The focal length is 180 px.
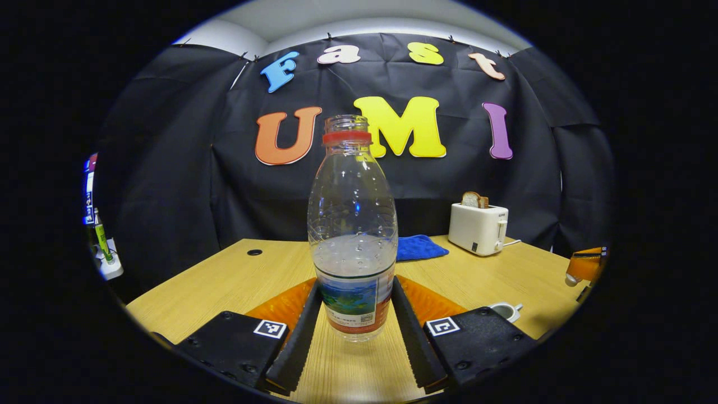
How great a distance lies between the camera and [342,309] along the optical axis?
110 millimetres

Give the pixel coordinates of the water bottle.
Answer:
(352, 235)

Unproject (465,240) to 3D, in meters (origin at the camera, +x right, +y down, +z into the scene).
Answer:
(0.338, 0.123, 0.484)

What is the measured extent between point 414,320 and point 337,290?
54 mm

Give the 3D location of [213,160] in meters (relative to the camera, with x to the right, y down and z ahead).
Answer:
(-0.670, -0.244, 0.605)

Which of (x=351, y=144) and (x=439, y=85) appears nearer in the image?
(x=351, y=144)

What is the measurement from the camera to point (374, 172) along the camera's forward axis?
0.103m

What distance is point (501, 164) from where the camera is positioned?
2.010 feet

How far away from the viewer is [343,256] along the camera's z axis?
0.098m

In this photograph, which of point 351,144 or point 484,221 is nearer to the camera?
point 351,144

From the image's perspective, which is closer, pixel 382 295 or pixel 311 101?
pixel 382 295

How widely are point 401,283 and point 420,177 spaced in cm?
56.6

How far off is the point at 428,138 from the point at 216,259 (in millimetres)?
883

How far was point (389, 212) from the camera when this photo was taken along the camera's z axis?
105 mm

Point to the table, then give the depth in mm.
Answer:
(235, 280), 312 mm

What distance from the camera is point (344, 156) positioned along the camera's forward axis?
0.325 ft

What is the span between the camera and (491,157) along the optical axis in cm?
61.3

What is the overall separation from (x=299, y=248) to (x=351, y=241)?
53.2cm

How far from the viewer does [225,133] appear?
61.0cm
